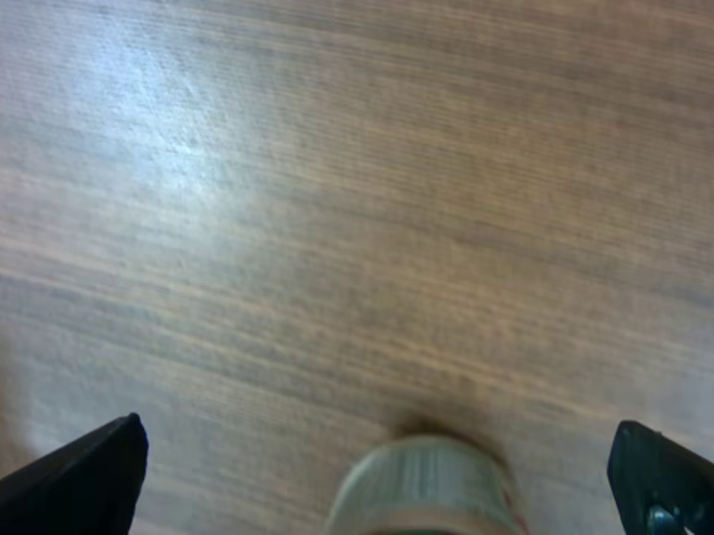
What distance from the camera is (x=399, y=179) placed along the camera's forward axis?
0.167 metres

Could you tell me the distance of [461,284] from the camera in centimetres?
16.5

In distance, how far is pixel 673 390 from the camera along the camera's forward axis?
15.5 centimetres

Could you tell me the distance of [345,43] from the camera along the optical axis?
168 millimetres

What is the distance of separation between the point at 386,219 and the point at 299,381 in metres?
0.066

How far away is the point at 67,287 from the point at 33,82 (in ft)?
0.261

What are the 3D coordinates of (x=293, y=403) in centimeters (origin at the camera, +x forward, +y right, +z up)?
(17.6, -2.3, -4.9)

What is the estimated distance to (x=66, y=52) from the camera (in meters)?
0.185

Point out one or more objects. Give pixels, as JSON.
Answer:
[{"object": "pale ribbed cap", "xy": [426, 483]}]

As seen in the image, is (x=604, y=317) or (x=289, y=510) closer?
(x=604, y=317)

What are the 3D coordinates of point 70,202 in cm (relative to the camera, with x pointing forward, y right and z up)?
(18.7, -10.9, 2.5)

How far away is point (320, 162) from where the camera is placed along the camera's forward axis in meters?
0.171

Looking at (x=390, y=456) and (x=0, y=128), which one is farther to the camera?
(x=0, y=128)

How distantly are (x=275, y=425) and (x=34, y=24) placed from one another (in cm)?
17.7

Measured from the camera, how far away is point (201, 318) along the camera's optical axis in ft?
0.592

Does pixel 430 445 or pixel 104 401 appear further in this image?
pixel 104 401

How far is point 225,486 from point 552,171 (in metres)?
0.163

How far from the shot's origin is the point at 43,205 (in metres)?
0.189
